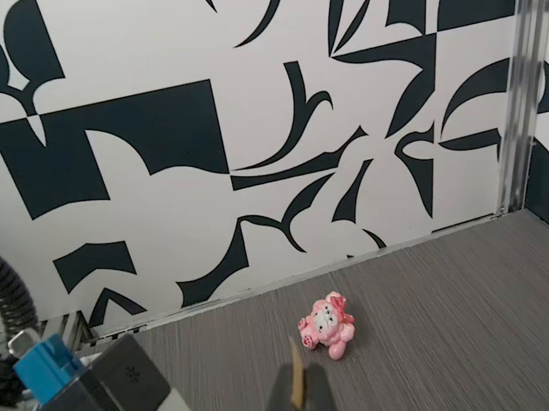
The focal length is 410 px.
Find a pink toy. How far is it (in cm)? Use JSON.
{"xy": [329, 327], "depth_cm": 49.1}
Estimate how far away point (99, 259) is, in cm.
59.8
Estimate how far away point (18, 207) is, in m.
0.537
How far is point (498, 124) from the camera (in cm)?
69.1
